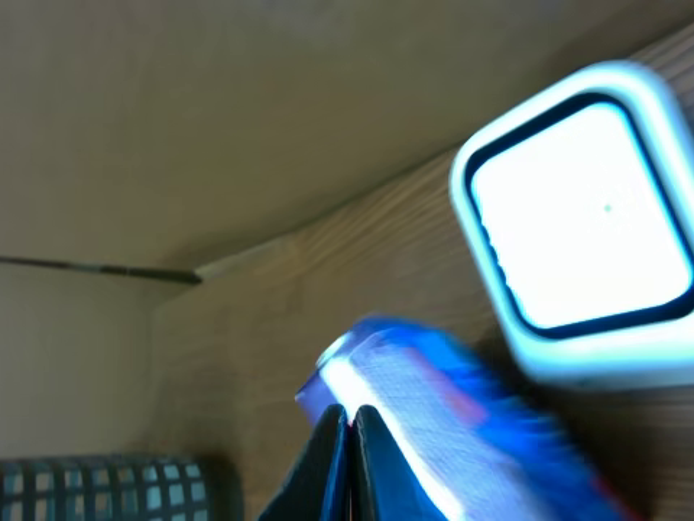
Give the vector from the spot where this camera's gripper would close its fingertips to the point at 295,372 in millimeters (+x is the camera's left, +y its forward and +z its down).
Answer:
(51, 368, 76)

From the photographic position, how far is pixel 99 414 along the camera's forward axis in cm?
81.2

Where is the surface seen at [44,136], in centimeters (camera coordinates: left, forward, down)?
(20.3, 31.2, -8.3)

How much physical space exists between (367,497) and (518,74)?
0.262 metres

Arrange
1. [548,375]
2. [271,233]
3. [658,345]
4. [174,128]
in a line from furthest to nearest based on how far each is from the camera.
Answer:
[271,233]
[174,128]
[548,375]
[658,345]

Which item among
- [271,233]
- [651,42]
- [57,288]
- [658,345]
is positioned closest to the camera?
[658,345]

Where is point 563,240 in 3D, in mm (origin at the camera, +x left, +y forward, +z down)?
(-84, 182, -8)

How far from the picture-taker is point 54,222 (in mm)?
475

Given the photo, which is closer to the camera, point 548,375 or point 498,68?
point 548,375

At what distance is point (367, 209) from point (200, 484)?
0.352 meters

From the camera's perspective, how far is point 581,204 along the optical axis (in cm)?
17.5

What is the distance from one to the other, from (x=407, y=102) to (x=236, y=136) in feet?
0.392

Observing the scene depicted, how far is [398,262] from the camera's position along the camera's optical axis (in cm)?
36.6

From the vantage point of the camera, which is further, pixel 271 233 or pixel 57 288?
pixel 57 288

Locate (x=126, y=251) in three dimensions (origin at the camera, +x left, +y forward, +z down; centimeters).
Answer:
(27.4, 58.3, -1.2)

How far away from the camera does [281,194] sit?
42.3 cm

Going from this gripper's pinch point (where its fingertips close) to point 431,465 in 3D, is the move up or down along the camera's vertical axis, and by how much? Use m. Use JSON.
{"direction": "down", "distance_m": 0.030}

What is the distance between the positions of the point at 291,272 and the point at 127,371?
523mm

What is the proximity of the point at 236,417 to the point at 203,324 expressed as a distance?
6.50 inches

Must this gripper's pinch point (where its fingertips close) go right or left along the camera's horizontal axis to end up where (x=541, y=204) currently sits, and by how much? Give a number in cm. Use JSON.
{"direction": "right", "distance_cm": 7.7}

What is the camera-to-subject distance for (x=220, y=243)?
566 mm

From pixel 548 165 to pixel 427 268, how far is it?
6.58 inches

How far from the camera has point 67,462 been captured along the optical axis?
45.3 cm

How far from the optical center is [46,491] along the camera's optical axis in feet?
1.388

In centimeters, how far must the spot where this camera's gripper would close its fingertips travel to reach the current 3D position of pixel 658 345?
13.2

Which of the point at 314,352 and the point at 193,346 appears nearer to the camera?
the point at 314,352

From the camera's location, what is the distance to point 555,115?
0.176 meters
